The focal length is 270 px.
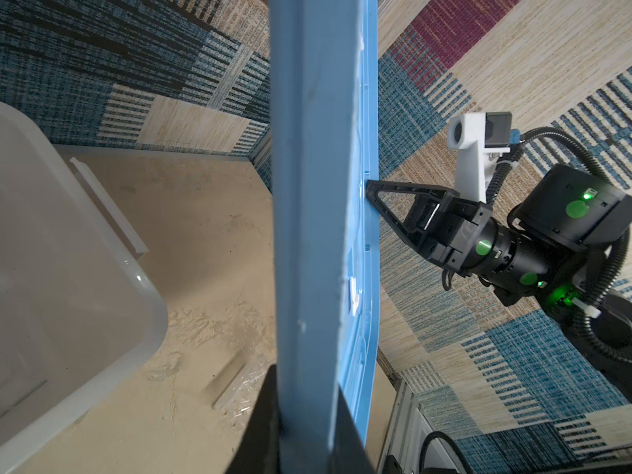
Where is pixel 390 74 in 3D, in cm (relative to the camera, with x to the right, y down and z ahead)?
(16.9, -35.0, 60.6)

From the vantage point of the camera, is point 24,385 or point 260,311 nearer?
point 24,385

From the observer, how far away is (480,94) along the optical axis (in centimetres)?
53.7

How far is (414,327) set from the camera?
69.8cm

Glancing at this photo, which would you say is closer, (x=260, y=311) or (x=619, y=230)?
(x=619, y=230)

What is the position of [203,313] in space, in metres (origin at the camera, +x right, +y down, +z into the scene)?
(-0.181, 0.114, 0.420)

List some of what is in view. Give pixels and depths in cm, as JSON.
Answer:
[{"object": "translucent white plastic box", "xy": [23, 246], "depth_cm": 24.5}]

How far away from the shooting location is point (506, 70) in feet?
1.68

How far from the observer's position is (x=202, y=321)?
41.3cm

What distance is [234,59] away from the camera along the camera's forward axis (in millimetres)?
505

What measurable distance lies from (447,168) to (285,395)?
631 millimetres

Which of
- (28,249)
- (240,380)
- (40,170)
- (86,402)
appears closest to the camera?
(86,402)

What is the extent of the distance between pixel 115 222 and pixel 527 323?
739 millimetres

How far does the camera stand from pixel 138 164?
1.576 ft

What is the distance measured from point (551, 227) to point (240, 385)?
1.399 ft

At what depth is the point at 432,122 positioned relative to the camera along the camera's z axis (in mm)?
587

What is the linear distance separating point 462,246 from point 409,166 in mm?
421

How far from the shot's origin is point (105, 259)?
20.9 centimetres
